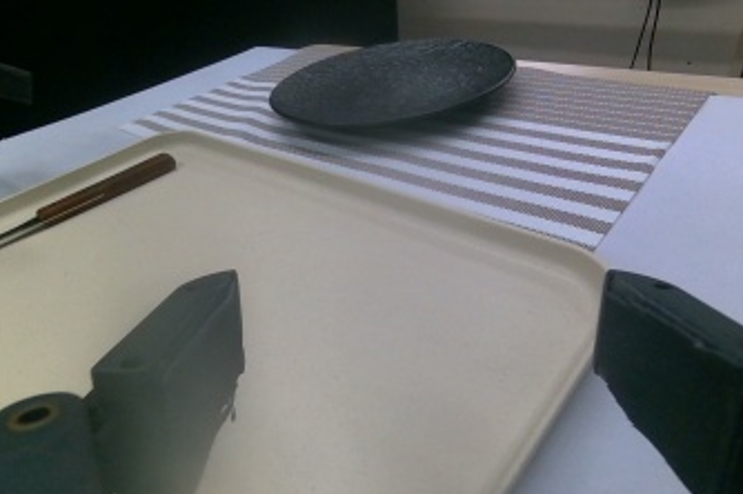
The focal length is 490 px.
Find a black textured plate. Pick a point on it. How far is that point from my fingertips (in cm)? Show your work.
Where the fingertips would meet: pixel (413, 294), depth: about 11.2 cm
Black textured plate: pixel (383, 83), depth: about 43.7 cm
Ahead = object depth - fingertip depth = 43.7 - 11.2 = 32.5 cm
Right of the fingertips: about -0.1 cm
Down from the fingertips: about -17.2 cm
Distance = sqrt(ahead^2 + right^2 + down^2) = sqrt(32.5^2 + (-0.1)^2 + (-17.2)^2) = 36.8 cm
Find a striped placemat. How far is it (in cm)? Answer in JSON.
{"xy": [537, 159], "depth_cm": 30.4}
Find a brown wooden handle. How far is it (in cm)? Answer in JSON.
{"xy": [159, 165], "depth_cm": 35.6}
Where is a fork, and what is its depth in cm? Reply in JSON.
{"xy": [90, 196], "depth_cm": 33.2}
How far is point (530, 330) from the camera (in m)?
0.19
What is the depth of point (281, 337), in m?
0.21
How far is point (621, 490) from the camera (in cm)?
14.0
